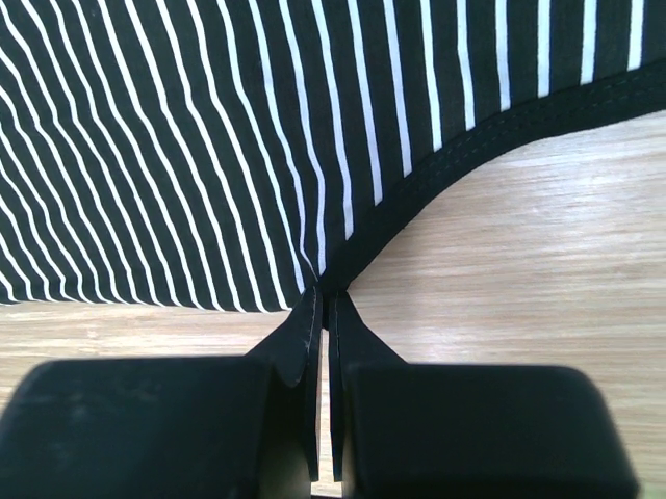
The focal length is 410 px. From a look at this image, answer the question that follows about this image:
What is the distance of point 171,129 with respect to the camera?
0.471 feet

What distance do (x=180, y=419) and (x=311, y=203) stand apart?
0.381 ft

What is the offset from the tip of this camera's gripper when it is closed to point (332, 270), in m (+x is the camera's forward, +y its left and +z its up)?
(0.000, -0.002, 0.010)

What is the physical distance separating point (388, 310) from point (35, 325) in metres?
0.19

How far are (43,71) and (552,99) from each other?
0.17 metres

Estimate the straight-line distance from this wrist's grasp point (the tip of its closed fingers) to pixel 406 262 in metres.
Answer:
0.03

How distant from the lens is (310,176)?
5.47 inches

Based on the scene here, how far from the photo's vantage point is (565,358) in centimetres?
14.7

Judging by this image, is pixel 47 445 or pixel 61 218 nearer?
pixel 47 445

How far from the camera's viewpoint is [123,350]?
20.4cm

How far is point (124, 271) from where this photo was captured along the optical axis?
17.7 centimetres

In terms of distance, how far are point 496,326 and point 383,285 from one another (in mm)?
44

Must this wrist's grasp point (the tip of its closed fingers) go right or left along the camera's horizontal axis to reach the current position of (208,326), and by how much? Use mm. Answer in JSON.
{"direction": "left", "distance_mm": 54}

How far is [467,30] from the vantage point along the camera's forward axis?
10.8cm

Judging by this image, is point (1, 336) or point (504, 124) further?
point (1, 336)

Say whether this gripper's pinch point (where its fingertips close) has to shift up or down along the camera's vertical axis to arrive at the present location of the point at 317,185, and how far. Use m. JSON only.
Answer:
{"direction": "up", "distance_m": 0.040}

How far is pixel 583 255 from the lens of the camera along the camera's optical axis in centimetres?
12.9

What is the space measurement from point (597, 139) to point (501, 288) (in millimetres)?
55

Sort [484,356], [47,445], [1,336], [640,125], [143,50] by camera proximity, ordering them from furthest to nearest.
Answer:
[1,336]
[484,356]
[143,50]
[640,125]
[47,445]

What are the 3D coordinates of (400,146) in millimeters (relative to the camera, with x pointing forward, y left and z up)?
(127, -20, 32)

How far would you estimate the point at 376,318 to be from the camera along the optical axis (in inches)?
6.24

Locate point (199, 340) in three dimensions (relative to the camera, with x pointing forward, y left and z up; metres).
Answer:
(0.188, 0.063, -0.042)

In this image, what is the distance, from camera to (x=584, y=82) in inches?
4.25

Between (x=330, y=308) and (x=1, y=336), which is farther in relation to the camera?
(x=1, y=336)

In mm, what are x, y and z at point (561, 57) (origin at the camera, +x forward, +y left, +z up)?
(107, -60, 51)

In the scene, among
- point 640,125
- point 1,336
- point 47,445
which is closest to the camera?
point 47,445

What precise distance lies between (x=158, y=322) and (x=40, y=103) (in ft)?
0.33
